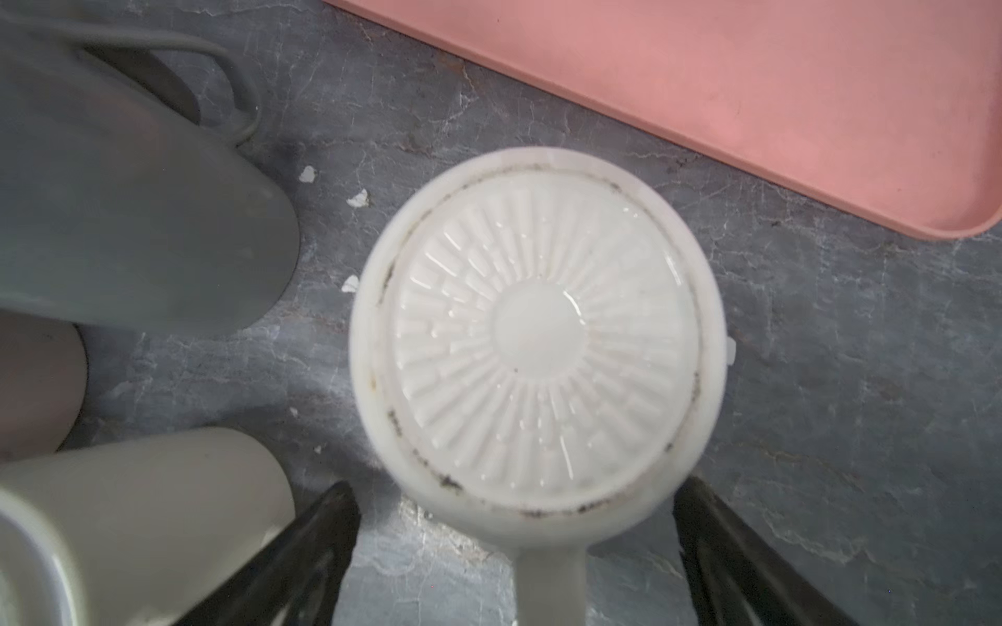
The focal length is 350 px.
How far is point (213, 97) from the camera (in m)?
0.187
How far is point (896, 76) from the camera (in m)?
0.184
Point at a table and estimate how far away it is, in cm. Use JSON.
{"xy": [814, 379], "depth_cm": 16.3}
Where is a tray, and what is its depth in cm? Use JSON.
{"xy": [760, 108], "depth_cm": 18.2}
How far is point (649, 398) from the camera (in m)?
0.078
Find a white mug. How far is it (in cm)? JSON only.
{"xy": [538, 346], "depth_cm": 8.0}
